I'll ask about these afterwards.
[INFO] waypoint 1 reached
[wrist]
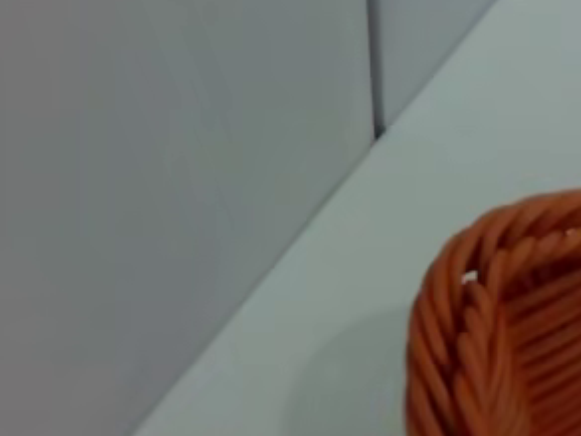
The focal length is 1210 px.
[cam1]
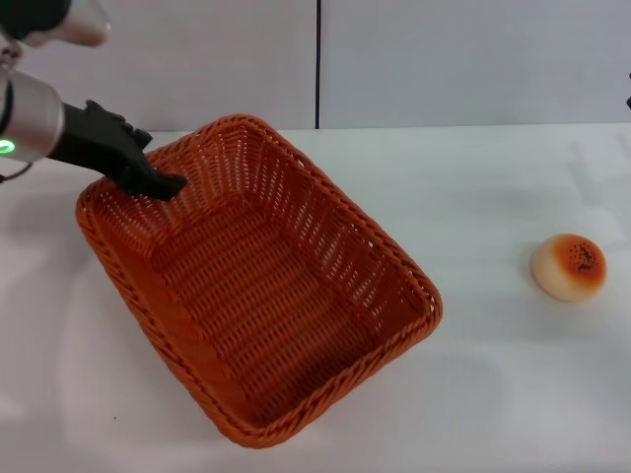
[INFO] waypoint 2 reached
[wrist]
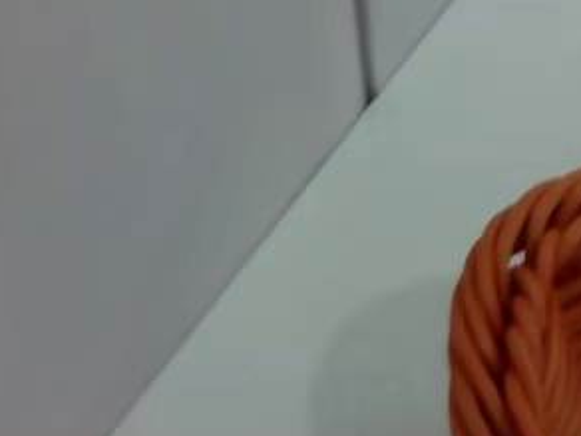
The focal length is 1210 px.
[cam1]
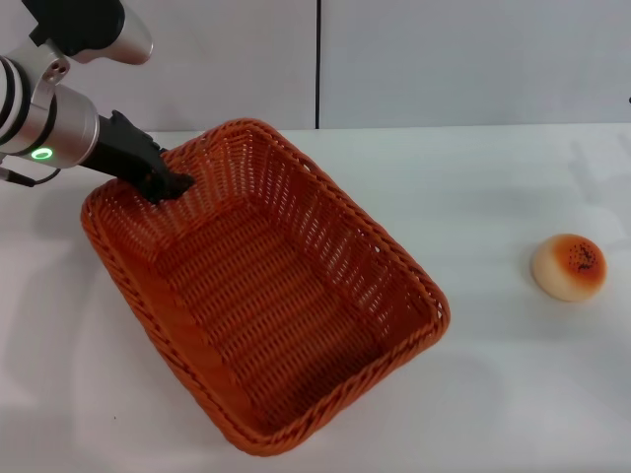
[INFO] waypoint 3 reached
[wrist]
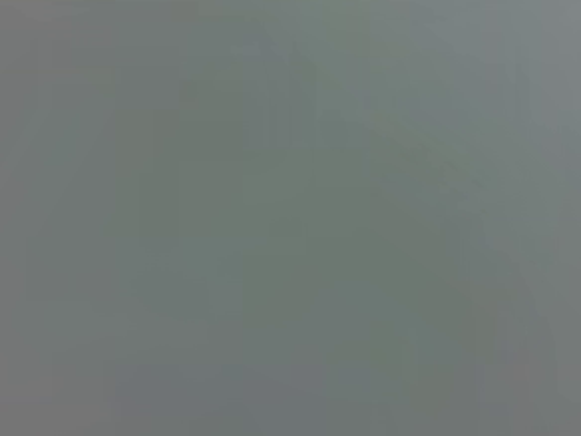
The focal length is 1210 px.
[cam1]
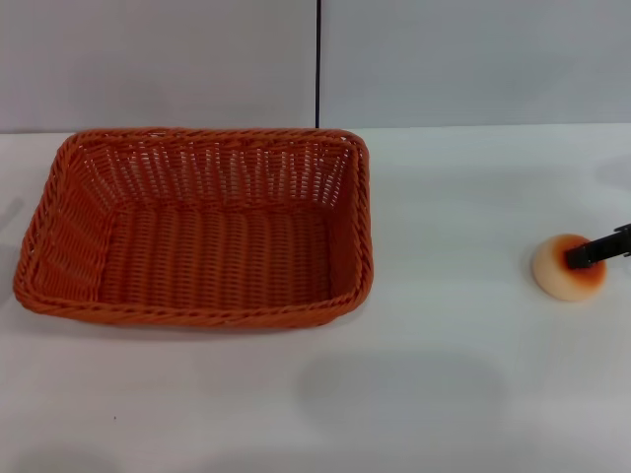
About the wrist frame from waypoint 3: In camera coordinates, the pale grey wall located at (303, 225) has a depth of three hundred seventy-nine millimetres.
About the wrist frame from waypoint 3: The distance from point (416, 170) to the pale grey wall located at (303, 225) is forty-seven millimetres.
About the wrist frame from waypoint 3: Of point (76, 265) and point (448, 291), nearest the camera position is point (76, 265).
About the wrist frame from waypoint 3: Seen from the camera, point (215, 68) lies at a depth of three hundred sixty-six millimetres.
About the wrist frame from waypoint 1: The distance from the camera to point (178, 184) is three hundred fourteen millimetres.
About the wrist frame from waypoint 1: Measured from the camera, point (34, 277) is two hundred seventy-six millimetres away.
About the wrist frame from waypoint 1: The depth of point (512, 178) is four hundred twelve millimetres.
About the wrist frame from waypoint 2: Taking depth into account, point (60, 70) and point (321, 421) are one hundred forty-one millimetres apart.
